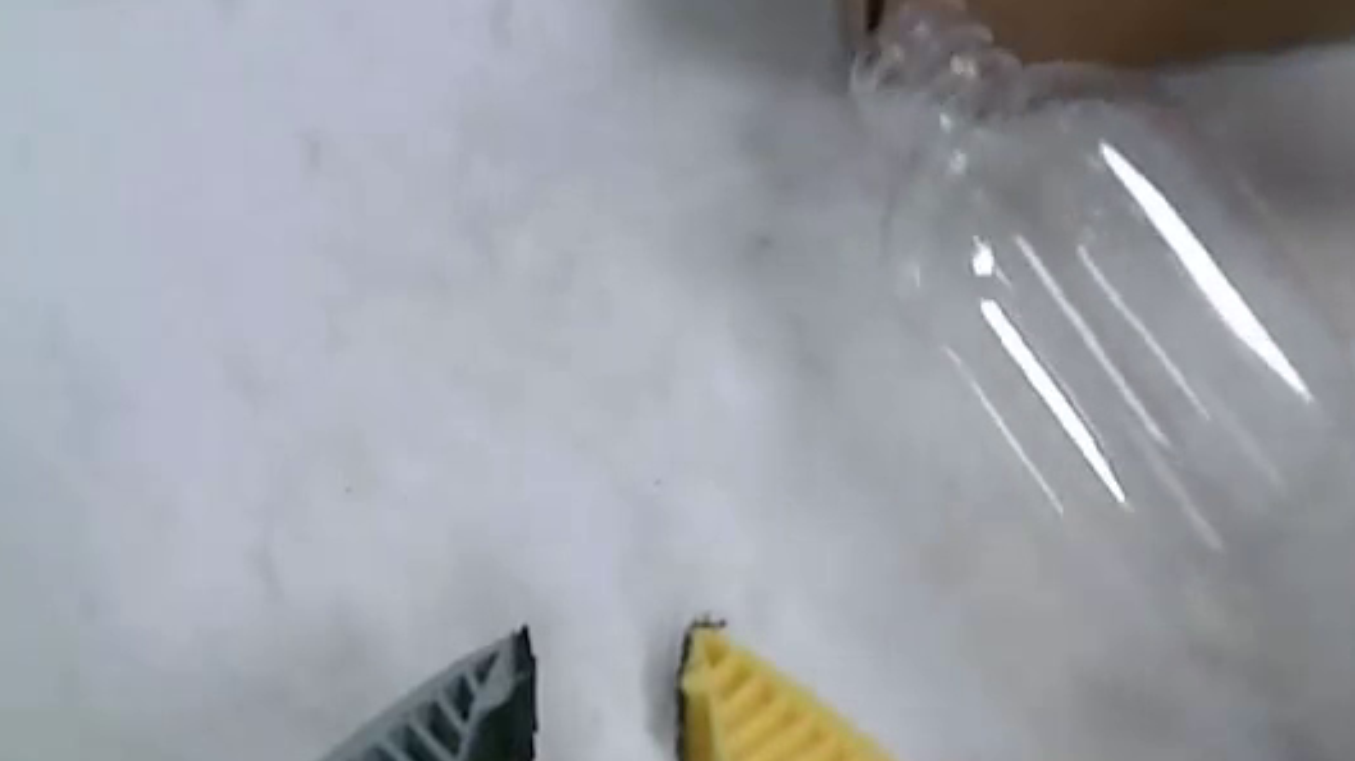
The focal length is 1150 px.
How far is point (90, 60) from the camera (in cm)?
20.3
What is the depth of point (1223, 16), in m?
0.164
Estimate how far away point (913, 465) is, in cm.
16.2
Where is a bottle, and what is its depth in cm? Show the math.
Pixel: (1212, 462)
Edge pixels: (1005, 557), (1312, 309)
Span in pixels = sqrt((1312 - 1005)^2 + (557 - 309)^2) = 395 px
Actual span ≈ 5.4 cm
Distance = focal length * actual span / span in pixels = 1150 * 5.4 / 395 = 15.7 cm
